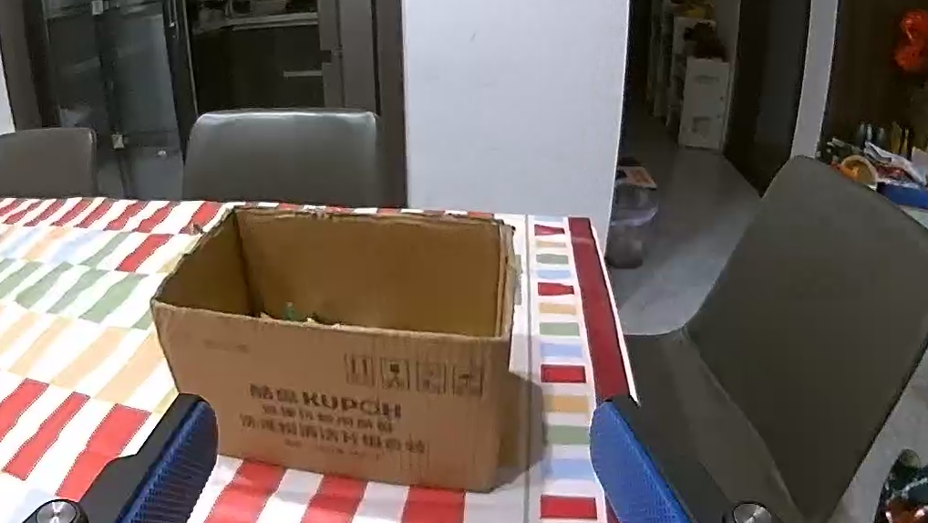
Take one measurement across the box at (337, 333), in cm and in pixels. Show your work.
True span ≈ 19.9 cm
Edge pixels: (332, 473), (343, 213)
Span in pixels = √((343 − 332)² + (473 − 213)²) = 260 px
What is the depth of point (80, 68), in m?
1.756
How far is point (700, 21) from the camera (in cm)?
311.6
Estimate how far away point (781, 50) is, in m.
2.339
